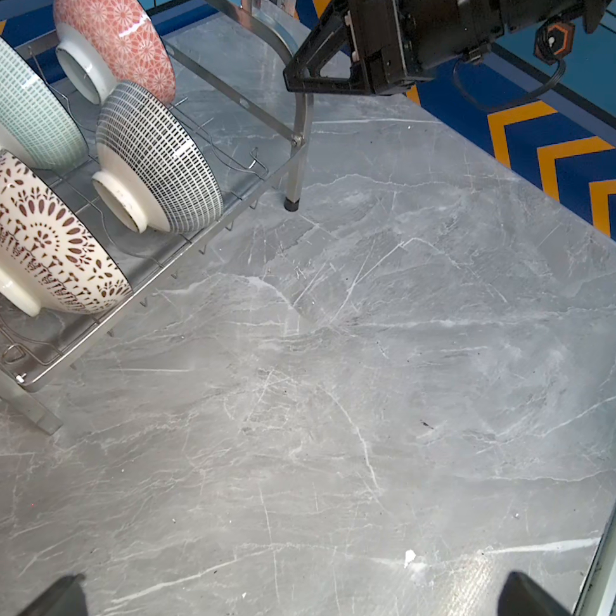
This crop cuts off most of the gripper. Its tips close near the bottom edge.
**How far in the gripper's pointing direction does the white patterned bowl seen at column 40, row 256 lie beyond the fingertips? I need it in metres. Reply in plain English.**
The white patterned bowl seen at column 40, row 256 lies ahead of the gripper tips, along the gripper axis, by 0.191 m.

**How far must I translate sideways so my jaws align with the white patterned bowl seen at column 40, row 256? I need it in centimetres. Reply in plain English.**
The arm's lateral step to align the jaws with the white patterned bowl seen at column 40, row 256 is 15.3 cm left.

